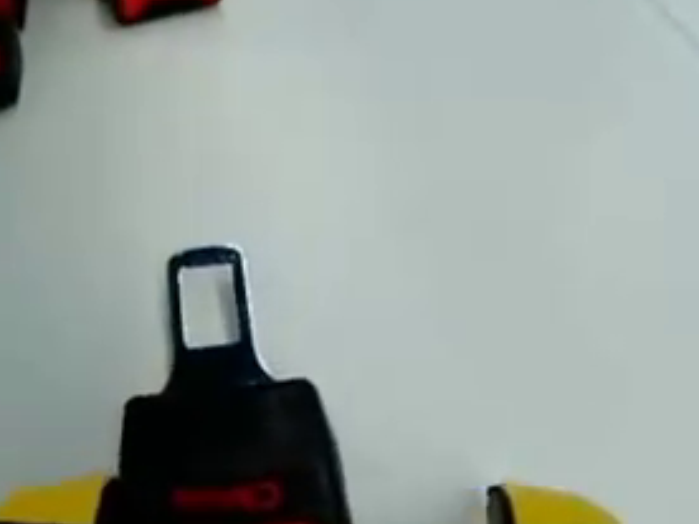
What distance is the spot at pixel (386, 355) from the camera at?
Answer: 15.4 centimetres
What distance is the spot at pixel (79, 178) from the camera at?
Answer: 16.7 centimetres
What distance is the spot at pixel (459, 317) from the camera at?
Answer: 16.4 centimetres
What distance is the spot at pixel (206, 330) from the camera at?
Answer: 14.7 centimetres
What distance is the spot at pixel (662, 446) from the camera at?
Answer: 15.3 centimetres
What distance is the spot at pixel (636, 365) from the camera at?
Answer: 16.6 centimetres
